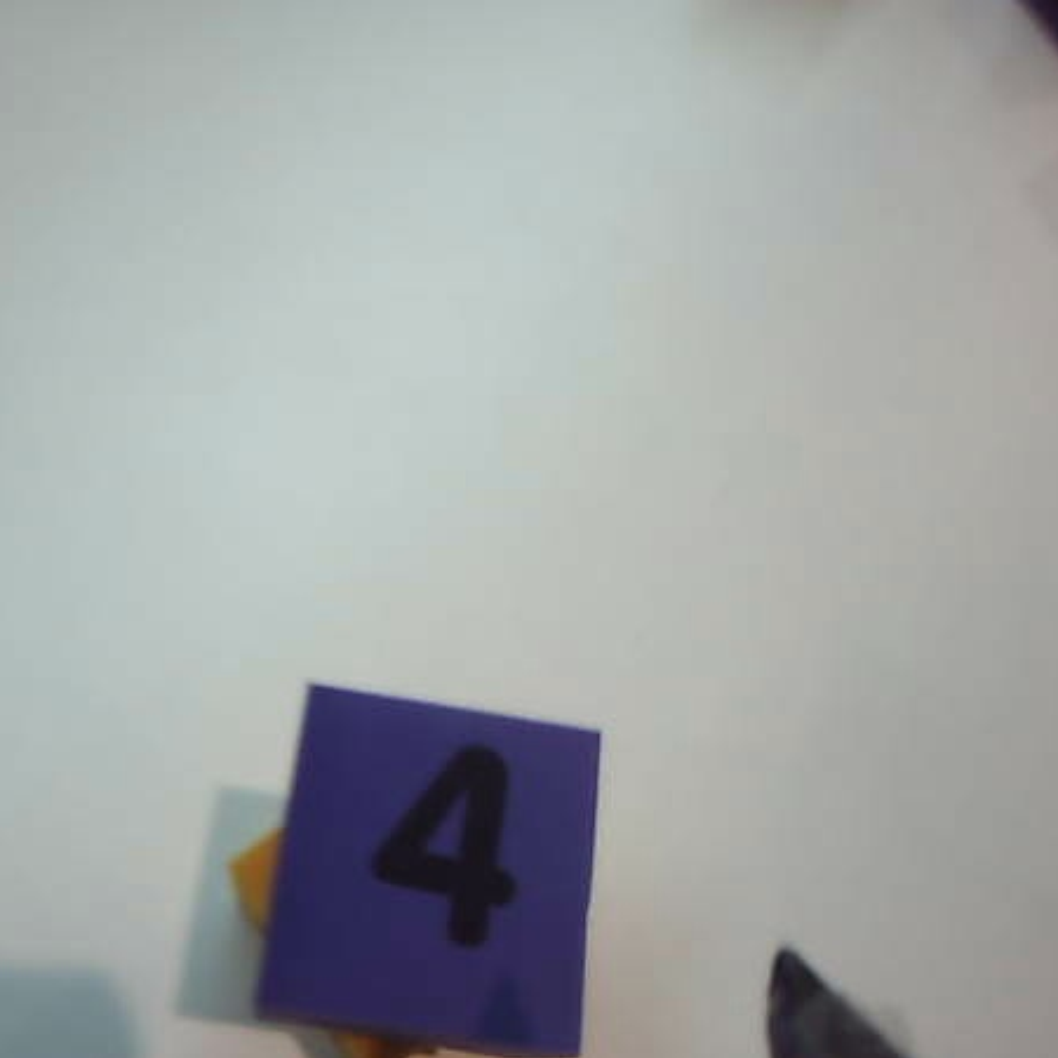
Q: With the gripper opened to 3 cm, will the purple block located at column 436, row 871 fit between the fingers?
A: No.
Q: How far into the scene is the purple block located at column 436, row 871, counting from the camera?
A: 16.9 cm.
